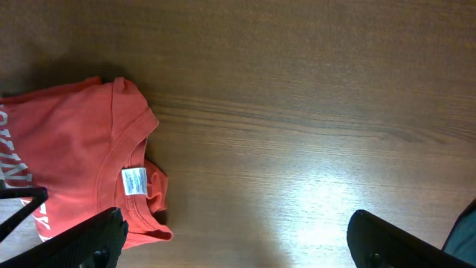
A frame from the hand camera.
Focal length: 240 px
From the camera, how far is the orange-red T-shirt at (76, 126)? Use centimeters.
26.3cm.
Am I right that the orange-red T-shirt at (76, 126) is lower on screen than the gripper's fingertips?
No.
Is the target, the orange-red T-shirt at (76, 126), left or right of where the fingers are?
Left.
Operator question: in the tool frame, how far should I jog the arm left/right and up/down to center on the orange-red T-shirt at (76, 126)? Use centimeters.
17.6cm left, 3.2cm down.
